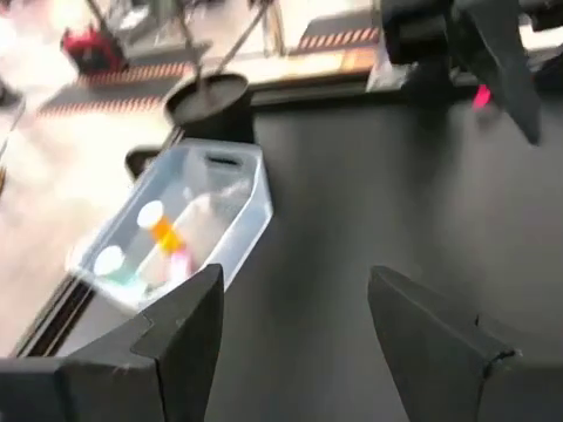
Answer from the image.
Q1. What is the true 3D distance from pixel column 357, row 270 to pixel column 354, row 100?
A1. 30.3cm.

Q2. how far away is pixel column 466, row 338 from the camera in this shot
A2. 6.6cm.

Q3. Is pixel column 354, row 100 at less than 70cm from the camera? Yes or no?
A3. Yes.

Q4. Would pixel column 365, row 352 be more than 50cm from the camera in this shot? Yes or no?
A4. No.

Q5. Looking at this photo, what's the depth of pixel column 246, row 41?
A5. 305.7cm.

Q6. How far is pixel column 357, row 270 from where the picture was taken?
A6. 37.2cm.

